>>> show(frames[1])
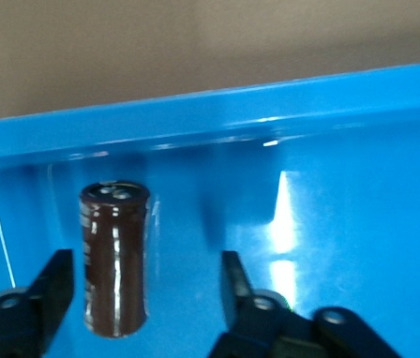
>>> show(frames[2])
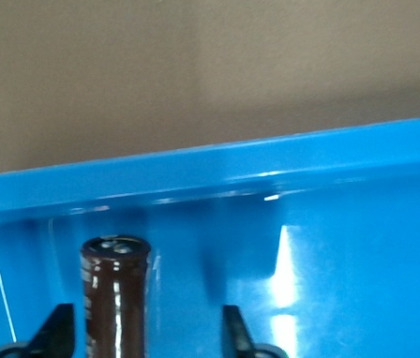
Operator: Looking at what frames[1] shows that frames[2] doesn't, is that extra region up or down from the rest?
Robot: down
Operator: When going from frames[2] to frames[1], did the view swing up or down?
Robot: down
